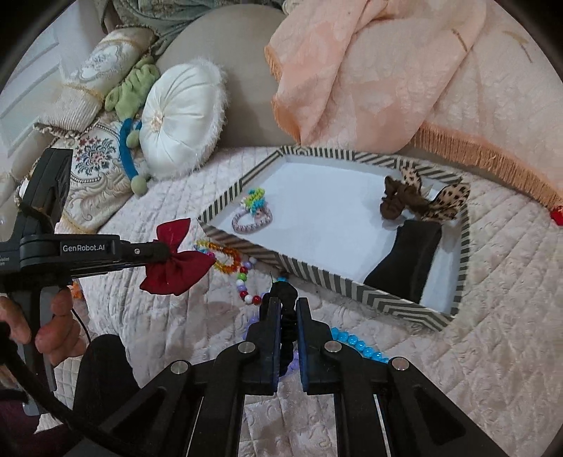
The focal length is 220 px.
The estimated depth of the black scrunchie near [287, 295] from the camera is 130 mm.
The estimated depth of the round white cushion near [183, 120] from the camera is 434 mm.
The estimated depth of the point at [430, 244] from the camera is 177 mm.
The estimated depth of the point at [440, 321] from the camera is 137 mm.
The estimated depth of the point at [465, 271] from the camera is 146 mm.
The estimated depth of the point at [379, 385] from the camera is 61 mm.
